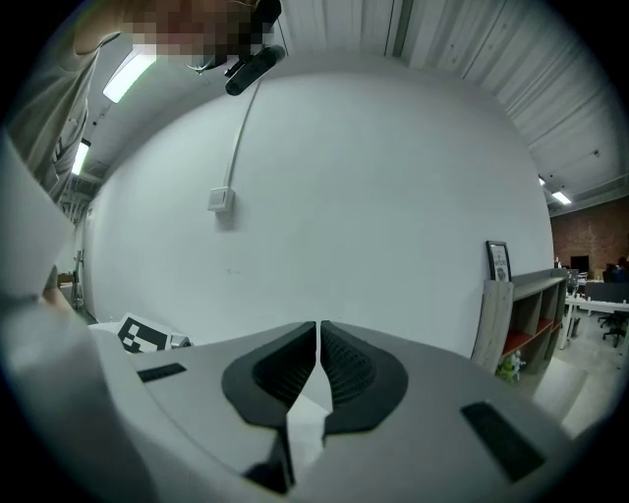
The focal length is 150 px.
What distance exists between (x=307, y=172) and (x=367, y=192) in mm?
215

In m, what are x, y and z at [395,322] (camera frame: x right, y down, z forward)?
(0.252, 0.226, 0.413)

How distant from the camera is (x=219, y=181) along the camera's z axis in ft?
1.730

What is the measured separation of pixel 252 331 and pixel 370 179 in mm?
664

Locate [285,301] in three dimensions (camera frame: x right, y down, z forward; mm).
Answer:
(-98, 159, 458)

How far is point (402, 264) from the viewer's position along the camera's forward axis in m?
0.424

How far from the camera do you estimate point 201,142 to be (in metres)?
0.572

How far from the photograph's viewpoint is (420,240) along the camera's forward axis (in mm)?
422

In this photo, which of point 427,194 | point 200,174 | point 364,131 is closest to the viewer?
point 427,194

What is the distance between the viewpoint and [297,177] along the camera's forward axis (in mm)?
483

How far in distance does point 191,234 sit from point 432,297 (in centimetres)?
95.8

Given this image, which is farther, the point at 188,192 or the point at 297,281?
the point at 188,192

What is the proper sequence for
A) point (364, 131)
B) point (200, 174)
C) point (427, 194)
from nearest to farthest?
point (427, 194) → point (364, 131) → point (200, 174)

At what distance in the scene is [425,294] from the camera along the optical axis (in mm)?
408

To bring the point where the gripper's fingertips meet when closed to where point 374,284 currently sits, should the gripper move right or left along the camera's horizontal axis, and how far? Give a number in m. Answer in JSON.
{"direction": "right", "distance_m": 0.187}

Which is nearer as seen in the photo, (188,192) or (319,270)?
(319,270)

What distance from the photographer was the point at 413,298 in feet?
1.353

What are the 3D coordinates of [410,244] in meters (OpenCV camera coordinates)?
(0.299, -0.023, 0.425)

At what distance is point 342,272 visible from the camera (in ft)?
1.457

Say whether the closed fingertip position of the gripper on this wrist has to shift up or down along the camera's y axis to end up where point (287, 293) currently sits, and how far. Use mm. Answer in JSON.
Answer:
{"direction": "down", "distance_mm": 80}

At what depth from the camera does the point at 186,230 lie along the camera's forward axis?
1.762ft

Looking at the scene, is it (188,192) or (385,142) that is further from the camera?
(188,192)

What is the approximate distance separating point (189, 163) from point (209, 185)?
0.897ft

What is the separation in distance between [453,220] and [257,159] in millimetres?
769

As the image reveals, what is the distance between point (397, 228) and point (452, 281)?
275 millimetres

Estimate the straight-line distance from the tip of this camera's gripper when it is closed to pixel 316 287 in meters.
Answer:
0.348

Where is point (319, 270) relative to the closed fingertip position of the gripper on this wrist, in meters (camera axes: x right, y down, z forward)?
(0.019, 0.006, 0.346)
